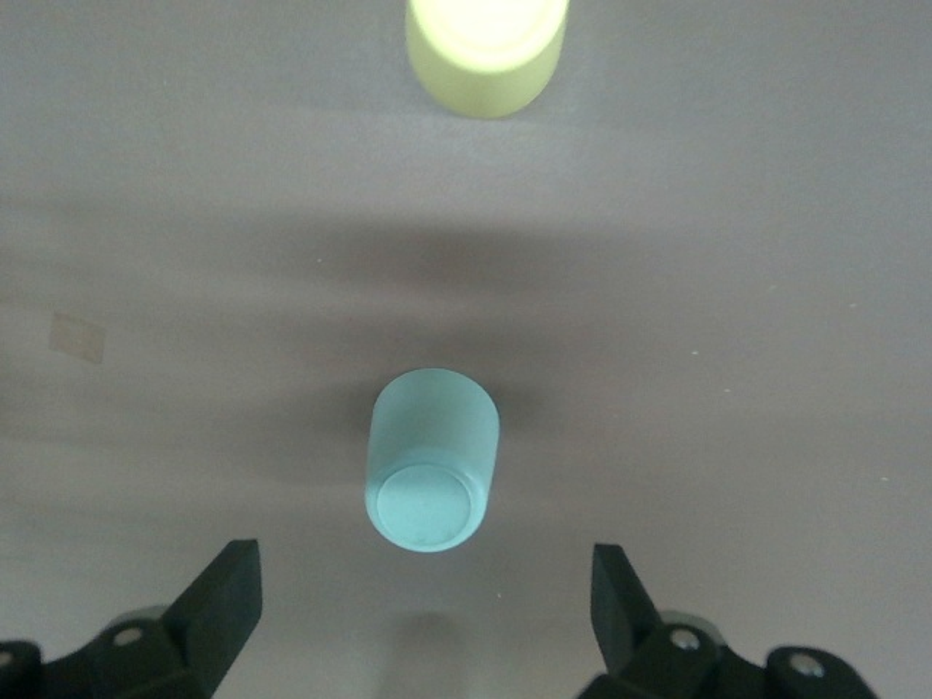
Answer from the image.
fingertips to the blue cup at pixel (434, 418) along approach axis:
11.7 centimeters
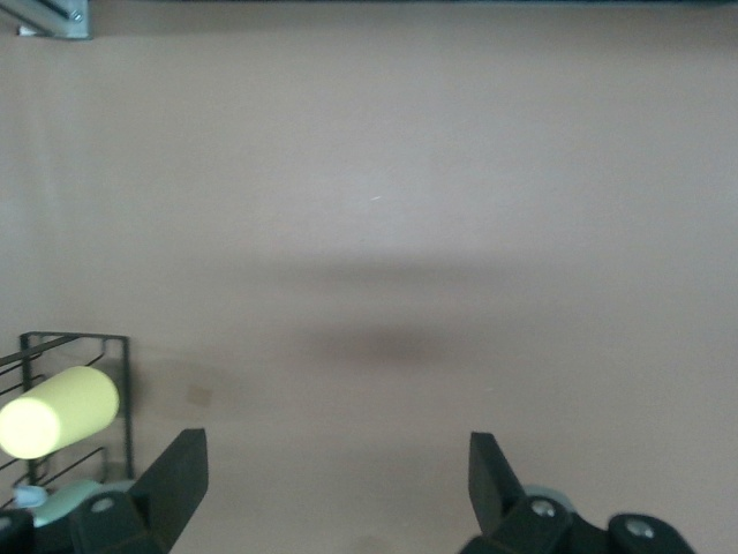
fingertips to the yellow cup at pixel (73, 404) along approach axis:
25.6 centimeters
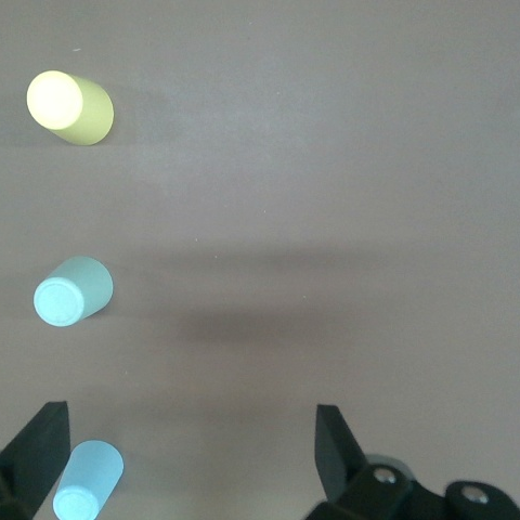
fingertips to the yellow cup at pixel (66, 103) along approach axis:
27.6 centimeters
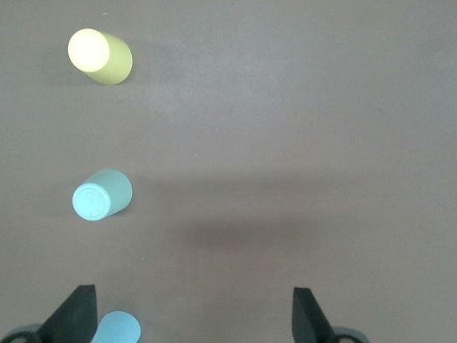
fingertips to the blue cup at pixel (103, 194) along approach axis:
31.7 centimeters
